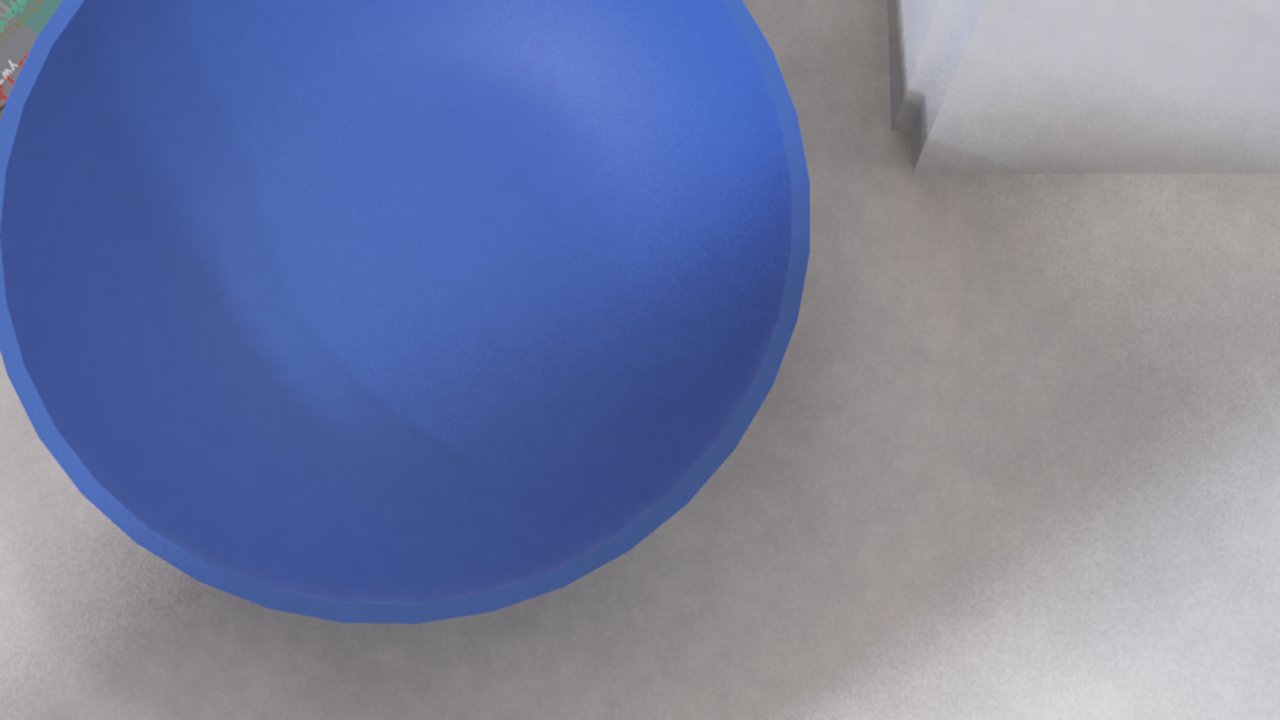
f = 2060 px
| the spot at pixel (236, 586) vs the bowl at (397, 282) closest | the spot at pixel (236, 586) |
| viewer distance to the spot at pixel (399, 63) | 14.7 in |
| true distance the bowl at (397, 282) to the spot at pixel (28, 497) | 2.9 in |
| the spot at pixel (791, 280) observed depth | 12.9 in |
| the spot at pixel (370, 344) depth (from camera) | 14.3 in |
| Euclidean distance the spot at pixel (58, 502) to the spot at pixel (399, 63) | 3.9 in |
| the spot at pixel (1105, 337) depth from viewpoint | 14.5 in |
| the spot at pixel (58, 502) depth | 14.2 in |
